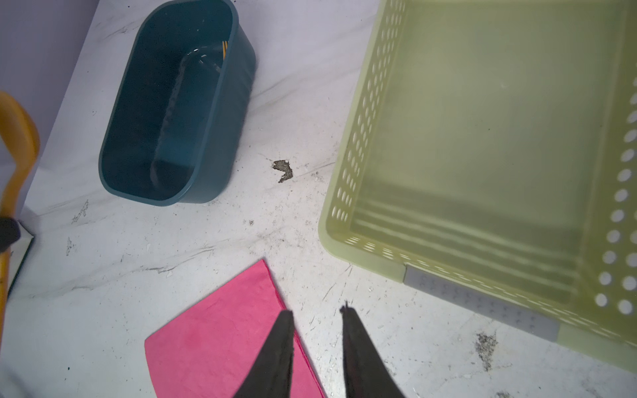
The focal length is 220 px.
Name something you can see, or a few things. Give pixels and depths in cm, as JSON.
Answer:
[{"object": "green perforated basket", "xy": [339, 192], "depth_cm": 18.0}]

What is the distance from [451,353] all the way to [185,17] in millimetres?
475

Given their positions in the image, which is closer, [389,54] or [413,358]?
[413,358]

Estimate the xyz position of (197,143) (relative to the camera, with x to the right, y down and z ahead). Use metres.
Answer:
(-0.167, -0.065, 0.321)

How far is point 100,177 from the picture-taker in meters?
0.274

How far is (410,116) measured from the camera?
9.41 inches

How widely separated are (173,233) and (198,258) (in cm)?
5.6

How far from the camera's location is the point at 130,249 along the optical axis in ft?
1.078

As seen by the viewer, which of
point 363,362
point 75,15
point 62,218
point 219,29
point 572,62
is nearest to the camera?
point 363,362

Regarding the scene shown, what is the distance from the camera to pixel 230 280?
27.2cm

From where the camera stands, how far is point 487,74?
0.736ft

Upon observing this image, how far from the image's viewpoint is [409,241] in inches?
8.68

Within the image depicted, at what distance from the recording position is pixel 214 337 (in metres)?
0.261

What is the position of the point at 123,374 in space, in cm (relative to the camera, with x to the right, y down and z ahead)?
(-25.2, 22.5, 29.4)

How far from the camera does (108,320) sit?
0.318 m

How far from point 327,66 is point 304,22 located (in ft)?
0.254

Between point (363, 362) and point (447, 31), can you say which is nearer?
point (363, 362)

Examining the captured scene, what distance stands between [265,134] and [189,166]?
0.399 feet
